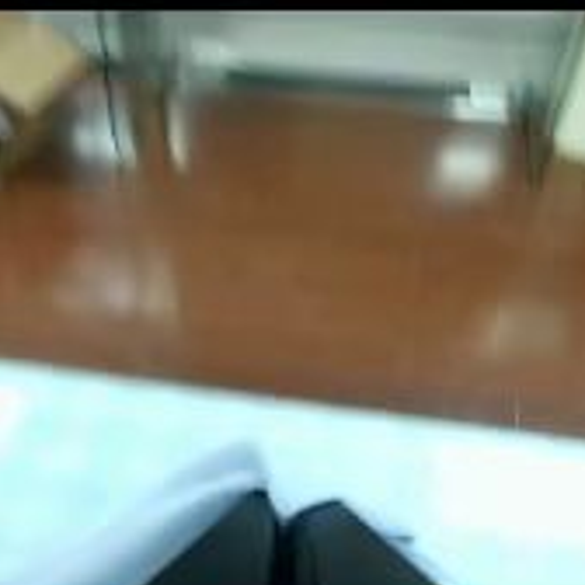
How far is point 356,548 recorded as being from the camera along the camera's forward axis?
0.148m

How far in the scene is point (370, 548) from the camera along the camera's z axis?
0.487 feet

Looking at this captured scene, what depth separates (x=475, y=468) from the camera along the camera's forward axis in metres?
0.745

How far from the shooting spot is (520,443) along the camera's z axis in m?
0.770

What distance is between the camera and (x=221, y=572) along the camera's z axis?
0.135 m

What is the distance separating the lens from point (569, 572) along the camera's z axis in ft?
2.171
